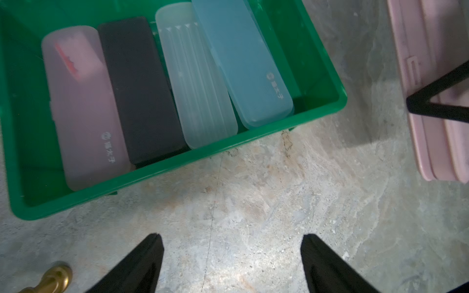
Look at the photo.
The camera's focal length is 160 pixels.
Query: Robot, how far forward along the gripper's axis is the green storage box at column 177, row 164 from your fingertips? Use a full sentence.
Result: The remaining forward travel before the fingers are even with the green storage box at column 177, row 164 is 0.081m.
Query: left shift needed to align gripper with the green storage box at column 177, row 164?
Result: Yep.
